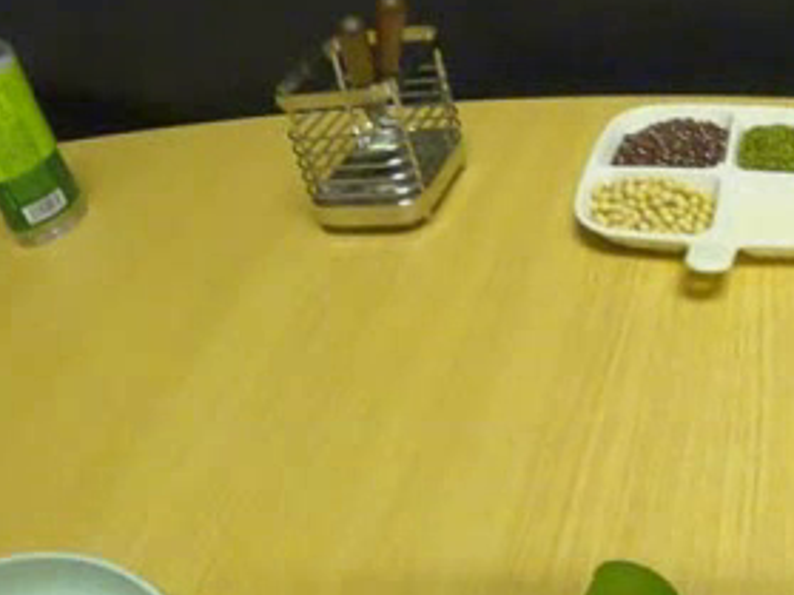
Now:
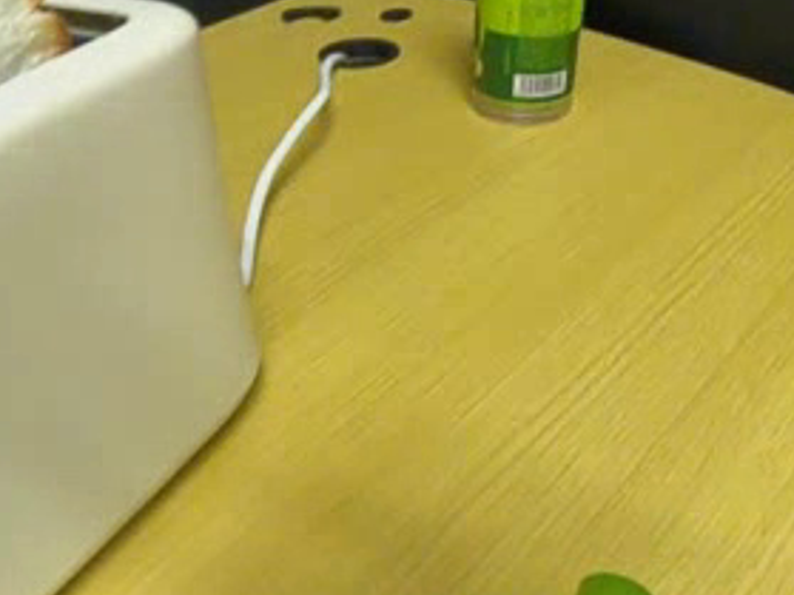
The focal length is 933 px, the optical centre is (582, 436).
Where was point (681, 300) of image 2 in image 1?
[139, 325]
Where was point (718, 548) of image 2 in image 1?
[146, 487]
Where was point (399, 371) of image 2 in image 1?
out of view
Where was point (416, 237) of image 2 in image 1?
out of view
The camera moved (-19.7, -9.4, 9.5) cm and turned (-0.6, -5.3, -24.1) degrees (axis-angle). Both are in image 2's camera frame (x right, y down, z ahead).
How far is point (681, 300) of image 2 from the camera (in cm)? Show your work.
Same point in image 1: (139, 325)
Lens distortion: too large to triangulate
Depth ≈ 40.5 cm
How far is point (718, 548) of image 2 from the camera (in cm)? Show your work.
Same point in image 1: (146, 487)
Lens distortion: too large to triangulate
Depth ≈ 30.5 cm
